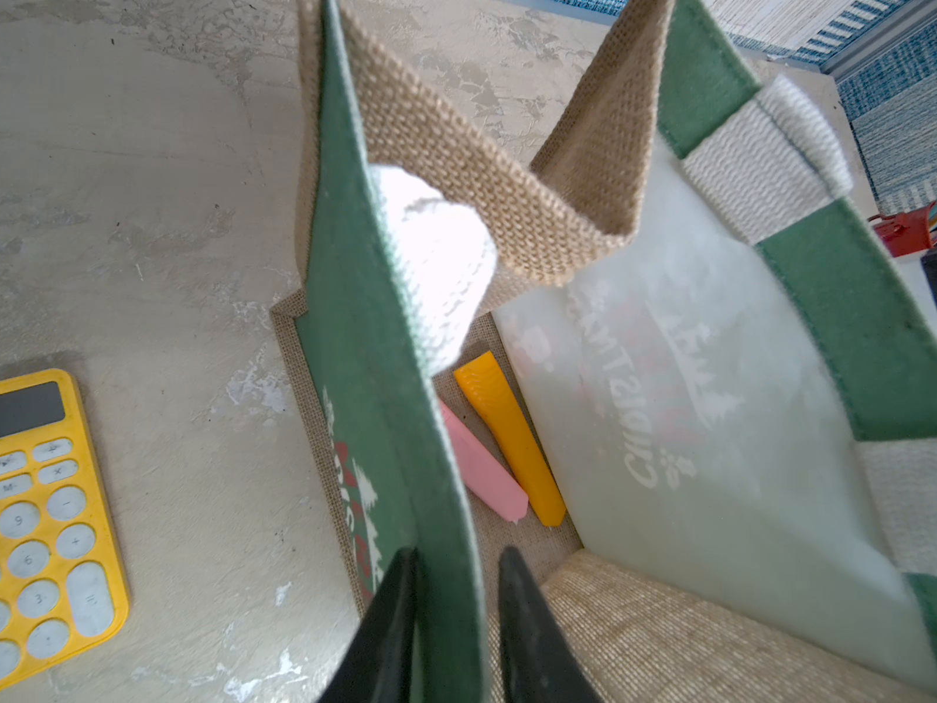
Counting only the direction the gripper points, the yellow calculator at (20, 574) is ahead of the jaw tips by 65 millimeters.
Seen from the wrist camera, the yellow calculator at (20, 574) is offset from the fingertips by 222 millimeters to the left.
